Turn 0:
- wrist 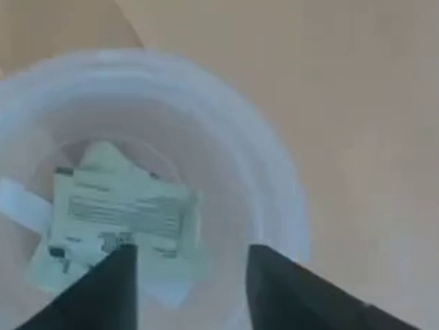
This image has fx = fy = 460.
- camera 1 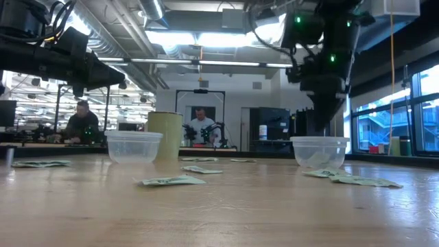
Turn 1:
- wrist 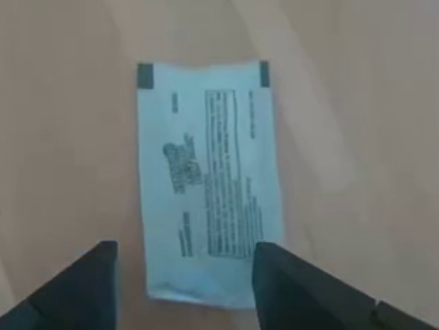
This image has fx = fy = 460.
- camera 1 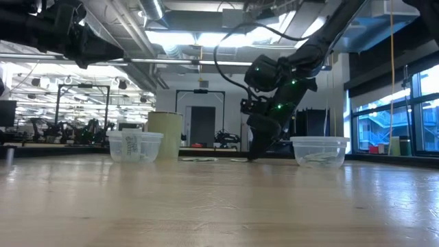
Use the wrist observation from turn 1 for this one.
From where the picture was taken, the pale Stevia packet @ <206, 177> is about 5 inches away.
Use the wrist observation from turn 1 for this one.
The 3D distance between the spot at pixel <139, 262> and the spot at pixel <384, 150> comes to 3 inches.
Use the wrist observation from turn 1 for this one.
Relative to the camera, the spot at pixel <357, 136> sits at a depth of 5 inches.
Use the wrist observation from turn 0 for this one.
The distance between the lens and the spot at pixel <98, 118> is 6 inches.
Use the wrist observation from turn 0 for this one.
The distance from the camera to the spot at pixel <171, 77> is 5 inches.
